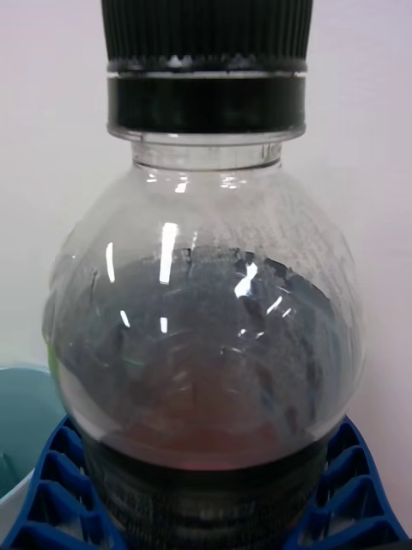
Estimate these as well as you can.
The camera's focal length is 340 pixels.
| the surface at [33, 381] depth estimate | 315 mm |
